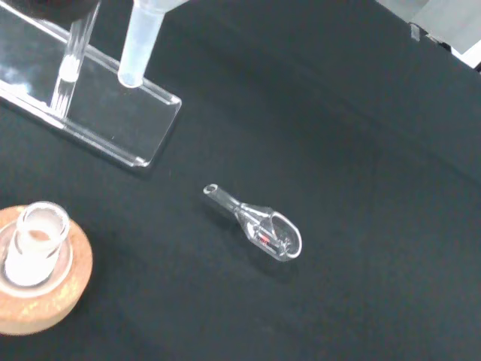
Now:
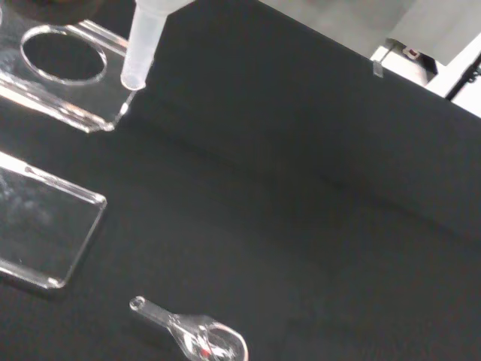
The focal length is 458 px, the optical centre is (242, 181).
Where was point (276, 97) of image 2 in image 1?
[324, 41]
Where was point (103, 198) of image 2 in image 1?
[178, 101]
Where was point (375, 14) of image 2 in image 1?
out of view
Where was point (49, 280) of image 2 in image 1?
[137, 158]
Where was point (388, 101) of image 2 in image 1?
[422, 61]
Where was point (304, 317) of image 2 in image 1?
[346, 228]
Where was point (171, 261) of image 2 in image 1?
[235, 163]
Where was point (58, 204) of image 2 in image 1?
[141, 99]
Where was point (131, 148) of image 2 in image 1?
[199, 63]
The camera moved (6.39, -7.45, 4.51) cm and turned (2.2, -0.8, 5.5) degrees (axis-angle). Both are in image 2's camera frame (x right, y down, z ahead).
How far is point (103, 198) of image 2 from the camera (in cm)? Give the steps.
Match in image 1: (178, 101)
Lens distortion: small
With the camera's turn undone = (178, 101) rotated by (-2.2, 0.8, -5.5) degrees = (178, 125)
Disparity in x = 178 - 103 = 75 px
Pixels from centre = 178 - 242 = -64 px
Depth = (focal length · move right - pixels from centre · move ahead) / disparity = (458 · 6.39 - (-64) · 4.51) / 75 = (2926.62 - (-288.64)) / 75 = 3215.26 / 75 = 42.9 cm
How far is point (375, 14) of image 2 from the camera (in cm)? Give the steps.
Match in image 1: out of view, so can't triangulate
Depth ≈ 111.0 cm
